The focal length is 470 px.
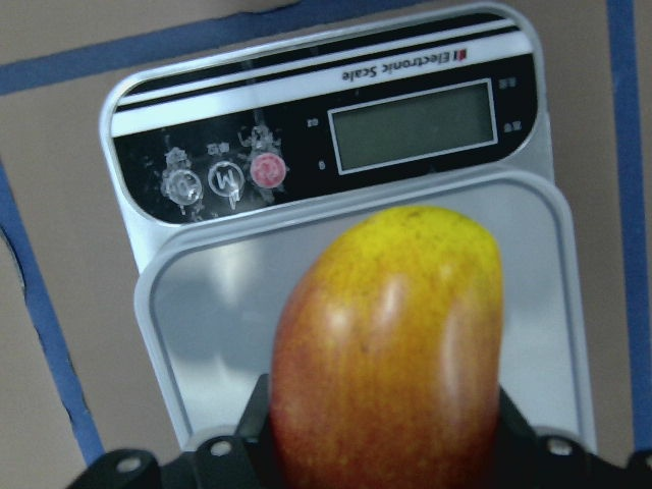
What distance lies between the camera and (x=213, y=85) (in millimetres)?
153

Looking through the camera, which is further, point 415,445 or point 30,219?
point 30,219

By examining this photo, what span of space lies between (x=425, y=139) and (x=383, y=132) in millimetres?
14

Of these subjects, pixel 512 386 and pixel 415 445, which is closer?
pixel 415 445

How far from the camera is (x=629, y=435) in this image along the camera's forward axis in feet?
0.689

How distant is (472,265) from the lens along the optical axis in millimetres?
126

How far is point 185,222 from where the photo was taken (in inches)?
6.32

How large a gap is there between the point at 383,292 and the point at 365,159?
5.6 centimetres

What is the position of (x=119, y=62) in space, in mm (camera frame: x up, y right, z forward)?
(65, -74, 168)

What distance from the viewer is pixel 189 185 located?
6.24 inches

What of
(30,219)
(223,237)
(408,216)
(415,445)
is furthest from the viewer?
(30,219)

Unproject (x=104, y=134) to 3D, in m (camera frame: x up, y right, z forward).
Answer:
(0.037, -0.074, 0.156)

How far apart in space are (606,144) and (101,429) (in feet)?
0.762

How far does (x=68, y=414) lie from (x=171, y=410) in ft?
0.185

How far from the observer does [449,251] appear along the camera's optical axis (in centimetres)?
12.6

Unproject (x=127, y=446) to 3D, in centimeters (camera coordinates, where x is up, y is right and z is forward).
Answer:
(-8.3, -8.4, 19.6)

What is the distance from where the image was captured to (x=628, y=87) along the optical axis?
0.591 ft

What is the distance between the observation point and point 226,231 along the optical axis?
6.17 inches

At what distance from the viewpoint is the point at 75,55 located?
16.7cm

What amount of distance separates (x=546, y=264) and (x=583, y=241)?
1.75 inches

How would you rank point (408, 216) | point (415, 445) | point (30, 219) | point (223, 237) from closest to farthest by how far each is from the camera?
point (415, 445), point (408, 216), point (223, 237), point (30, 219)

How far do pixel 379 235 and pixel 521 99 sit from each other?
0.237 feet

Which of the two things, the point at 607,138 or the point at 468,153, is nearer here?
the point at 468,153
